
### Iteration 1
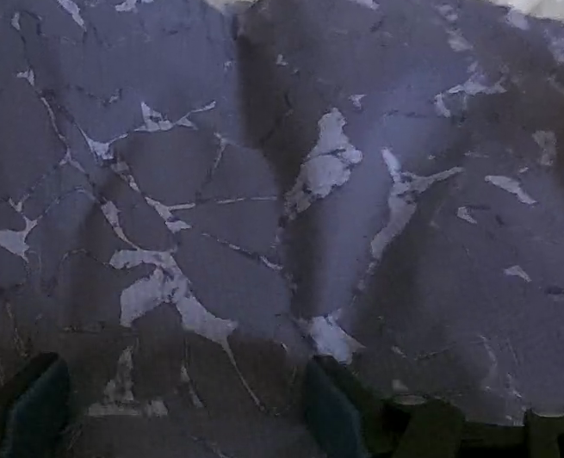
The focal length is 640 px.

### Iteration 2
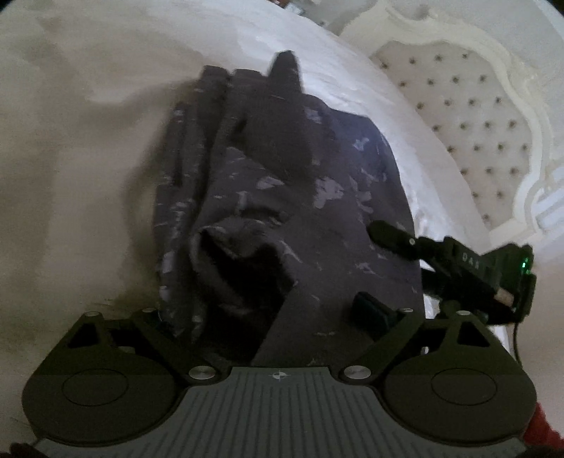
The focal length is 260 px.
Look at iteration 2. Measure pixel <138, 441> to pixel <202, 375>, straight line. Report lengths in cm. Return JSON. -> {"answer_cm": 2.7}
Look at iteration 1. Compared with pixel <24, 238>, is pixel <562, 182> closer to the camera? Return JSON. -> {"answer": false}
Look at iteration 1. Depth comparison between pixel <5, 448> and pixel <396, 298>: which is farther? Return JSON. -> {"answer": "pixel <396, 298>"}
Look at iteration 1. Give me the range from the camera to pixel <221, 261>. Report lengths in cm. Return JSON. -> {"answer_cm": 16.2}
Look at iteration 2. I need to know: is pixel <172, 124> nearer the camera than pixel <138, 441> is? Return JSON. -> {"answer": false}
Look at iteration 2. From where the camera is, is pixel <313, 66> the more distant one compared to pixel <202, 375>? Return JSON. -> {"answer": true}
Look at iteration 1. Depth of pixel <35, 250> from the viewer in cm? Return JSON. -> {"answer_cm": 15.6}
